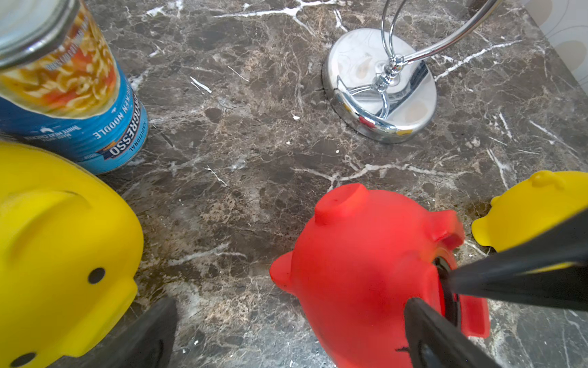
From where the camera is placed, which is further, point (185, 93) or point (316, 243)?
point (185, 93)

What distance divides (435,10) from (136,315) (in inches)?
21.44

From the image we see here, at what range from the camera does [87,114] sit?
13.7cm

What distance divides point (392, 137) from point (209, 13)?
25.4 cm

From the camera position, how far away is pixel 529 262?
0.102 meters

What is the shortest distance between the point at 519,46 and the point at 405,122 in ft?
1.149

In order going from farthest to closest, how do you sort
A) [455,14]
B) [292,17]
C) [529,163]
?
[455,14] → [529,163] → [292,17]

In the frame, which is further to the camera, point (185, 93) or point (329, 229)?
point (185, 93)

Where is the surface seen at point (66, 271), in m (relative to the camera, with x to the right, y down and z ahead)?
(-0.099, 0.035, 0.098)

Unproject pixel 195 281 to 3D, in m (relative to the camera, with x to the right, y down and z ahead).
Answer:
(-0.079, 0.072, 0.182)

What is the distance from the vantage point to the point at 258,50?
0.266 m

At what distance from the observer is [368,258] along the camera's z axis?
11.6 centimetres

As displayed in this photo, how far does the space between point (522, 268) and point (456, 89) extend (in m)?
0.308

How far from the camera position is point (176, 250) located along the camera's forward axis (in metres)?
0.185

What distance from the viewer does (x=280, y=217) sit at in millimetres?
214

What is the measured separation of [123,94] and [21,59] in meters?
0.063

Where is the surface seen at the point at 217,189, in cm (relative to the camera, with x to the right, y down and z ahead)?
(-7.0, 0.5, 20.7)

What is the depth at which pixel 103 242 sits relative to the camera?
4.42 inches

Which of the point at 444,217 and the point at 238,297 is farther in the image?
the point at 238,297

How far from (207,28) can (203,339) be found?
11.45 inches

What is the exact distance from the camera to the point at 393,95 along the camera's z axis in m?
0.267

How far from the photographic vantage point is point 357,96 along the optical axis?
0.254 m

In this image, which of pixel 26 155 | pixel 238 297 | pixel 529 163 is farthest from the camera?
pixel 529 163
